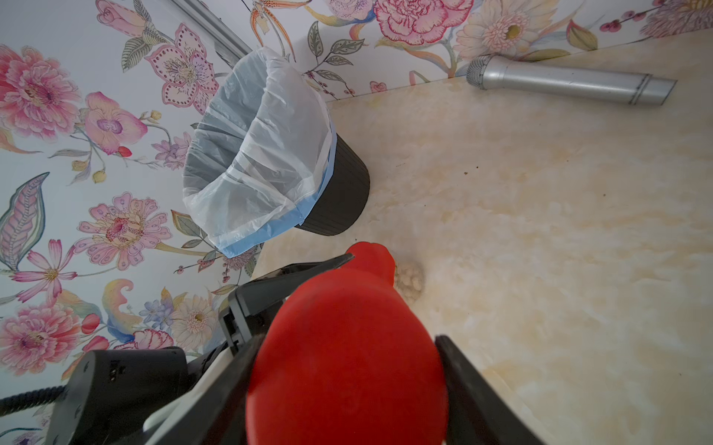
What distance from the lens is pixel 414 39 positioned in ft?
1.416

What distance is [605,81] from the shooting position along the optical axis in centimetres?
30.3

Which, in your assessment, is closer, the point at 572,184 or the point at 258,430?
the point at 258,430

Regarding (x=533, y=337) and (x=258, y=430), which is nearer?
(x=258, y=430)

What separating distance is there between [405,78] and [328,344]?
0.554 metres

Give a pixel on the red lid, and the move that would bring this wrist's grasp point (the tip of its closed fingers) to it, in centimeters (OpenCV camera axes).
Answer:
(347,347), offset (-0.1, -1.1, -1.7)

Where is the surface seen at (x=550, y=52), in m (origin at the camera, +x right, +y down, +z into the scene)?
(0.300, -0.221, 0.367)

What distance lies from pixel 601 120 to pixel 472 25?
214 mm

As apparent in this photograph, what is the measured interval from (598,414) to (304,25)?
0.676m

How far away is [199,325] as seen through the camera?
0.674m

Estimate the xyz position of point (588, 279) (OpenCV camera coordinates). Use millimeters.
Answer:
(269, 69, 279)

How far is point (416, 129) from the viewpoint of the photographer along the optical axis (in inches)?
19.46

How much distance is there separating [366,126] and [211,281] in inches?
22.06

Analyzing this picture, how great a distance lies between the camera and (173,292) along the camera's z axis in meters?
0.617

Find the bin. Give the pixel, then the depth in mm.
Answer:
[344,193], 449 mm

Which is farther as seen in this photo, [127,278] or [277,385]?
[127,278]

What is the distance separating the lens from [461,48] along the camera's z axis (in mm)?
415

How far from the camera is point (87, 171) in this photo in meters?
0.478

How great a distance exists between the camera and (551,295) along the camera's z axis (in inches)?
11.56

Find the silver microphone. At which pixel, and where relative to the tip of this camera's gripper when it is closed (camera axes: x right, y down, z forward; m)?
(571, 84), offset (0.294, -0.209, 0.232)
